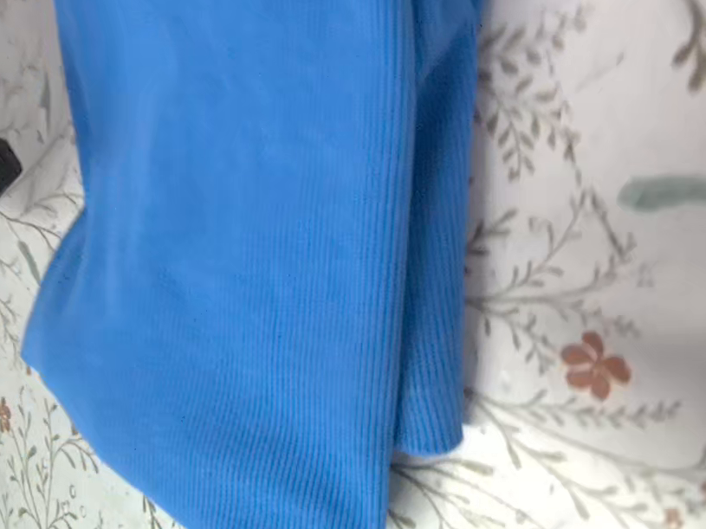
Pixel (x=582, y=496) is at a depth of 13.1 cm.
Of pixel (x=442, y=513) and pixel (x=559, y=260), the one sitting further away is pixel (x=442, y=513).
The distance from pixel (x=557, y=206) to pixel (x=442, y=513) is 8.3 cm.
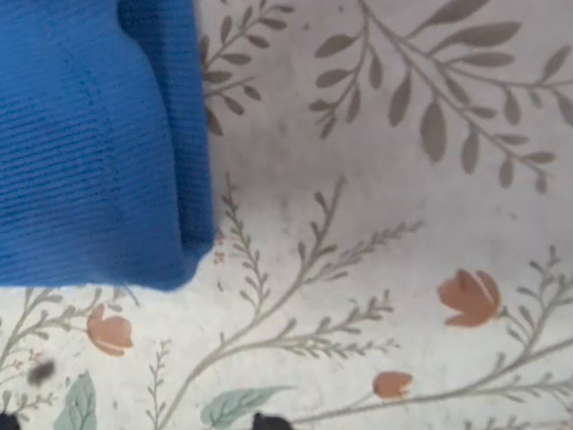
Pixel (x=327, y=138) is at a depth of 12.4 cm.
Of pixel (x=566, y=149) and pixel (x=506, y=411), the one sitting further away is pixel (x=506, y=411).
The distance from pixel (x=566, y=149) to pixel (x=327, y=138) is 4.3 cm.
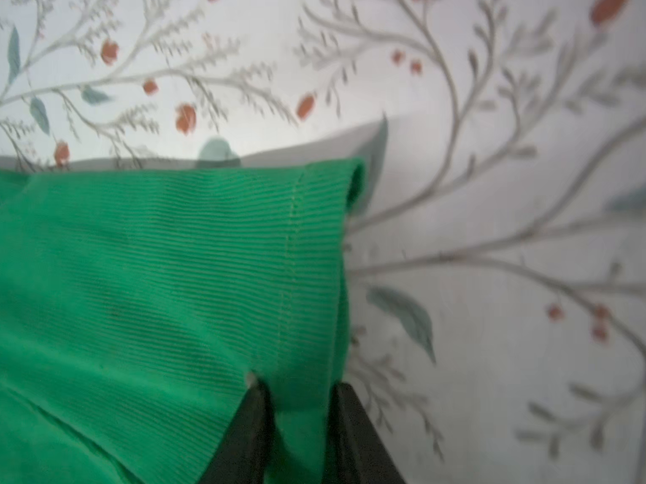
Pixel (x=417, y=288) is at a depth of 9.2 cm.
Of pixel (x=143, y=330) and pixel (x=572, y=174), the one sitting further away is pixel (x=143, y=330).
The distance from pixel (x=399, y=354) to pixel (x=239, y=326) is 5.3 cm.
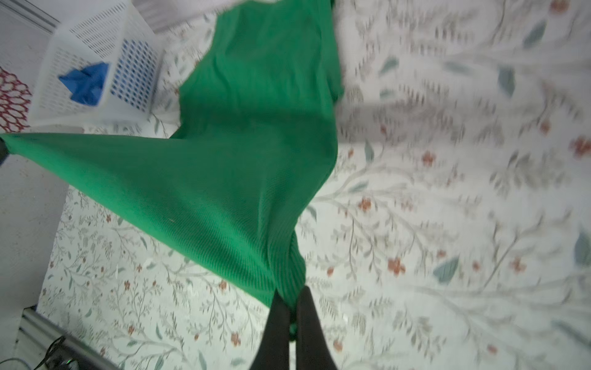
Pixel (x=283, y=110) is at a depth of 32.0 cm.
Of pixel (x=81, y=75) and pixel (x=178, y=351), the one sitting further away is pixel (x=81, y=75).
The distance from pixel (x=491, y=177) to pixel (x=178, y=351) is 50.2 cm.
